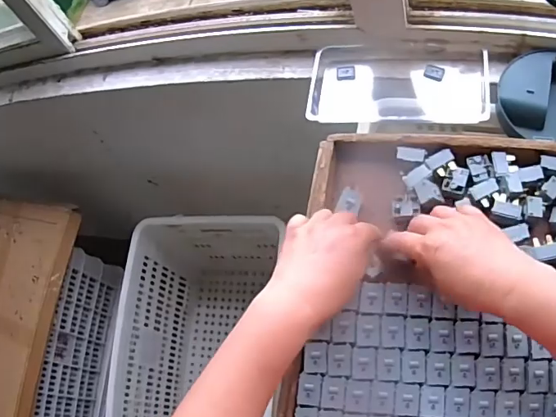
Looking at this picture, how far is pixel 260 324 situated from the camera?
0.38 meters

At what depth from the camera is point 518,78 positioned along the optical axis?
0.59 m

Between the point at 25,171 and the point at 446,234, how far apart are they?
1325mm

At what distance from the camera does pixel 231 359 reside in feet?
1.20

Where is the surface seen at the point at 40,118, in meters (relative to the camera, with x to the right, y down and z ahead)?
(-0.639, -0.247, 1.228)

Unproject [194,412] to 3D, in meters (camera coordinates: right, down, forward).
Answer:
(-0.065, 0.146, 0.343)

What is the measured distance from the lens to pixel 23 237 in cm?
117.4

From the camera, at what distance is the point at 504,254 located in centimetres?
35.7

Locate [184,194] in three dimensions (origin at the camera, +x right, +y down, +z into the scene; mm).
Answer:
(-235, -36, 1256)

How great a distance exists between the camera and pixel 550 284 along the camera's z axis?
1.079 feet

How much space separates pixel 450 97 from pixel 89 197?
3.467 feet

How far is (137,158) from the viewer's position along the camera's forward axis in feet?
4.02

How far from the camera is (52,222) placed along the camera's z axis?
116.1cm

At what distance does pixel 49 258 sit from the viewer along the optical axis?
112.4cm

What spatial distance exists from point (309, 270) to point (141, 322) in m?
0.79
